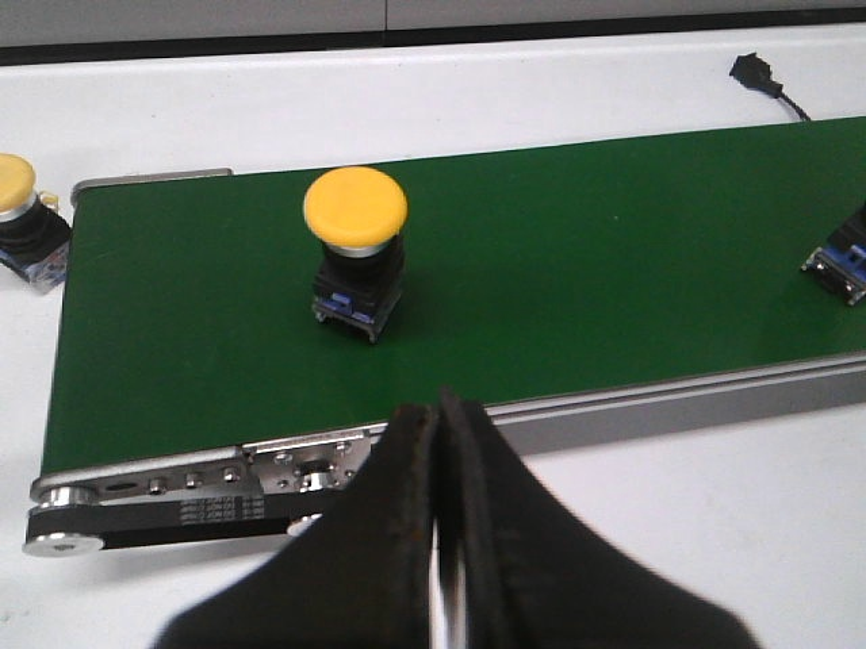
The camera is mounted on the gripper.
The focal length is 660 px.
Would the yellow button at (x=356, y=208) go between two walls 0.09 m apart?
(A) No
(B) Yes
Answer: B
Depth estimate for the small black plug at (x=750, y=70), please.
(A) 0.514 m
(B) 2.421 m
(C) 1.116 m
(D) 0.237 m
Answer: A
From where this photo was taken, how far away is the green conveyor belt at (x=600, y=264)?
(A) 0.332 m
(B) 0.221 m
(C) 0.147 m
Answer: A
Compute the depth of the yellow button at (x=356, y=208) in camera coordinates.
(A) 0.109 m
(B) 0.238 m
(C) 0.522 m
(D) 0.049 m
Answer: B
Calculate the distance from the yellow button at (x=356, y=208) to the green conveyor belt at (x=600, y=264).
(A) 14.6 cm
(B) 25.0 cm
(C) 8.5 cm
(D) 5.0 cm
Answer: A
